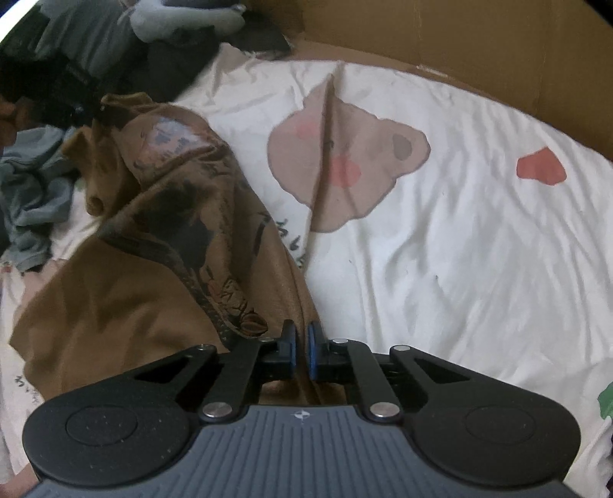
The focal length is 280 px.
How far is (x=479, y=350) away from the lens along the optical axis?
0.527 ft

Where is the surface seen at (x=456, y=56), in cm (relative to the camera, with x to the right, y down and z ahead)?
(22.7, -31.0, 30.2)

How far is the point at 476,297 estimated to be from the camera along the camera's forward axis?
0.178 m

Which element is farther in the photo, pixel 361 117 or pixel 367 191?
pixel 361 117

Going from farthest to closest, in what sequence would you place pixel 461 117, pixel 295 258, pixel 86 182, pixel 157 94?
pixel 157 94 > pixel 86 182 > pixel 461 117 > pixel 295 258

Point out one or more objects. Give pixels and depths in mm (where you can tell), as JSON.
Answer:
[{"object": "dark printed graphic", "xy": [190, 239]}, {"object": "white bedsheet", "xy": [459, 249], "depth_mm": 197}, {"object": "red heart", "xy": [540, 168], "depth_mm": 210}]

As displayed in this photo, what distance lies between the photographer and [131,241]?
202 millimetres

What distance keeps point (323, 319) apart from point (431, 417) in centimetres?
14.6

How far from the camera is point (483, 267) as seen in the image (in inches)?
7.33

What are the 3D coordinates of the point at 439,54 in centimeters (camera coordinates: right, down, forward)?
(21.0, -32.5, 32.2)

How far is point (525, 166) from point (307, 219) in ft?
0.758

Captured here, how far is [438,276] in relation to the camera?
7.55 inches

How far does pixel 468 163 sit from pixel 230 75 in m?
0.395

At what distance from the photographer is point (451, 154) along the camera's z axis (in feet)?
0.786

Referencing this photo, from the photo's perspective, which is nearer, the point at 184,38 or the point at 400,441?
the point at 400,441

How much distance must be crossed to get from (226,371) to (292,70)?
447 millimetres

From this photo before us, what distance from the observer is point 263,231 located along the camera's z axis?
19.2 centimetres

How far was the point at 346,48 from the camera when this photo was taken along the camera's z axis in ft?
1.449
